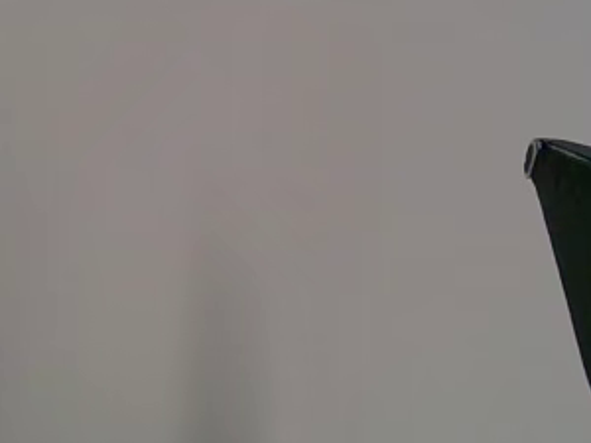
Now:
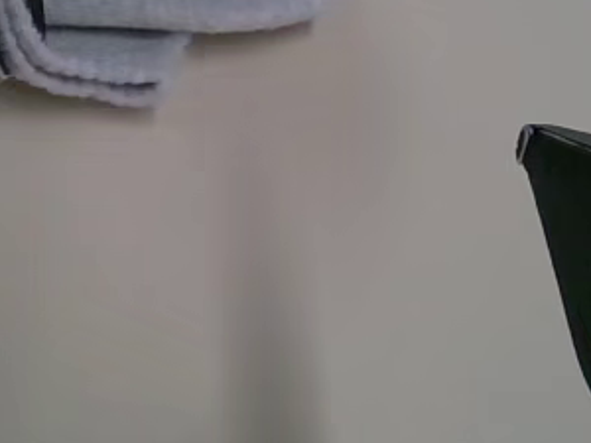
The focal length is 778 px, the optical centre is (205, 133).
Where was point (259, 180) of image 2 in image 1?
[320, 406]
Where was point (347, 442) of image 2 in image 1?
out of view
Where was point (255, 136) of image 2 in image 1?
[314, 354]
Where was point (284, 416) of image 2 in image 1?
out of view
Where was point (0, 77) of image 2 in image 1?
moved
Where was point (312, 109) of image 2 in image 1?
[370, 323]
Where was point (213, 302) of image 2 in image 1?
out of view
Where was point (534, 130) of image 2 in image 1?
on the gripper
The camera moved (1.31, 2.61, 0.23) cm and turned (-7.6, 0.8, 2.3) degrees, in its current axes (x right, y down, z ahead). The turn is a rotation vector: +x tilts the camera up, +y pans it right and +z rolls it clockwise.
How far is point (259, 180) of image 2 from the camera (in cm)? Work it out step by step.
Match in image 1: (320, 406)
Lens distortion: small
Corrected for the turn = (320, 406) rotated by (7.6, -0.8, -2.3) degrees = (313, 290)
Parallax in y = 290 - 180 = 110 px
Pixels from centre = 290 - 133 = 157 px
Depth = (focal length × move down - pixels from centre × move ahead) / parallax = (778 × 2.61 - 157 × 0.23) / 110 = (2030.58 - 36.11) / 110 = 1994.47 / 110 = 18.1 cm
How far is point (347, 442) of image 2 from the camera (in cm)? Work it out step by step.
Match in image 1: out of view, so can't triangulate
Estimated depth ≈ 13.8 cm
